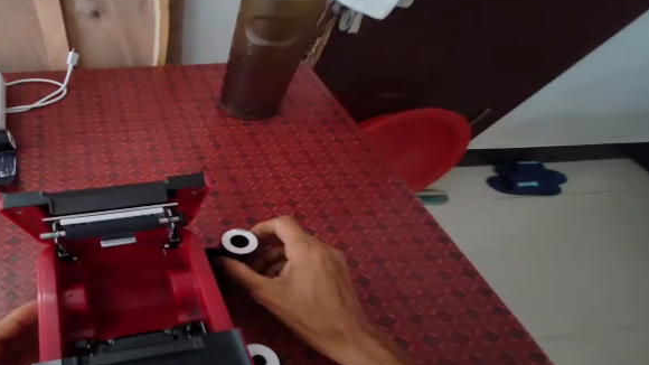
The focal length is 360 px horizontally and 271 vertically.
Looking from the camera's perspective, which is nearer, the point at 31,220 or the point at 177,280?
the point at 31,220

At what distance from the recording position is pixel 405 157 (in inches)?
52.63

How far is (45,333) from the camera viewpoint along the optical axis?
164 mm

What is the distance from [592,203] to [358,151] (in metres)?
1.839

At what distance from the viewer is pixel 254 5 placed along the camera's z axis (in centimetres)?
39.6

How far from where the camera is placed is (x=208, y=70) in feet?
1.903

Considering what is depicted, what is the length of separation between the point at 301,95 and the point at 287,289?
0.435 metres

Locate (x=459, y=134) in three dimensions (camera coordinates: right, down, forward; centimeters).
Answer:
(36.1, -18.1, 135.1)

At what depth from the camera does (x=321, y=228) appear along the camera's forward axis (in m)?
0.416

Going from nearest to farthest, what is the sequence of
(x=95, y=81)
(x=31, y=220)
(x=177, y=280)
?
(x=31, y=220)
(x=177, y=280)
(x=95, y=81)

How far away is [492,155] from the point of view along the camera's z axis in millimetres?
1989

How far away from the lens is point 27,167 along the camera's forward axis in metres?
0.333

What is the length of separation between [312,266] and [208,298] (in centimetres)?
8.5

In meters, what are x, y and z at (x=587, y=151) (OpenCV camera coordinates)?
(1.079, -0.158, 2.260)

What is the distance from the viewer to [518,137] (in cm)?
167.4

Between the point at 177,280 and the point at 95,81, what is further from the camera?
the point at 95,81

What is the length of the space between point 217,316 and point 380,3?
77.3cm

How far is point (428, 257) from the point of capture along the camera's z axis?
0.438m

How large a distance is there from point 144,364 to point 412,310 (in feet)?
0.897

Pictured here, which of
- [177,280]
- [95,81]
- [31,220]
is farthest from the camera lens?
[95,81]

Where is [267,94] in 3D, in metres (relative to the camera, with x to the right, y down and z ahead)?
(-0.071, -0.148, 0.489)

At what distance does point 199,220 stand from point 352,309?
18.2 centimetres
